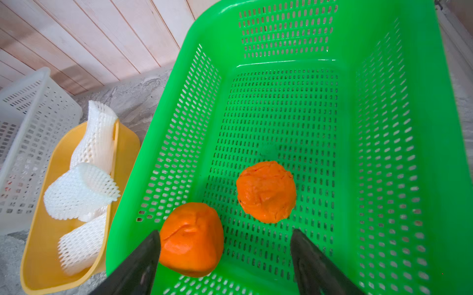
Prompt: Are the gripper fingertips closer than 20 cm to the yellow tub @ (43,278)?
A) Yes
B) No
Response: B

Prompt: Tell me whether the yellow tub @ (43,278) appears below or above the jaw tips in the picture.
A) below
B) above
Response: A

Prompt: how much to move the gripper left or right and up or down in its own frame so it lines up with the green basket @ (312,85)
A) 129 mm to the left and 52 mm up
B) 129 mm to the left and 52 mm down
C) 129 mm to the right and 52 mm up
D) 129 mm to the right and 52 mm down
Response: C

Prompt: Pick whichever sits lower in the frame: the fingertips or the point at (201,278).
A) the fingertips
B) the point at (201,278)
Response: B

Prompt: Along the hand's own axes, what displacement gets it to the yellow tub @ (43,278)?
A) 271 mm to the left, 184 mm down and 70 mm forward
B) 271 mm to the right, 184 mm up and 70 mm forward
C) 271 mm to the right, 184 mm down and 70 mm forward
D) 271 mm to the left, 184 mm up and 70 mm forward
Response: A

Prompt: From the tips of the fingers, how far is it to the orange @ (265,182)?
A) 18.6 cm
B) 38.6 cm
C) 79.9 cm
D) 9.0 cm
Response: D

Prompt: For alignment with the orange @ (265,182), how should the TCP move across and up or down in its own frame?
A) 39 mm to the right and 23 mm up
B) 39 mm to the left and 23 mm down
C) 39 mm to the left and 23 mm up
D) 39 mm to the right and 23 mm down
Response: D

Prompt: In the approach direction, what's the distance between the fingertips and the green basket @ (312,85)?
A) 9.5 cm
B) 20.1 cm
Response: B

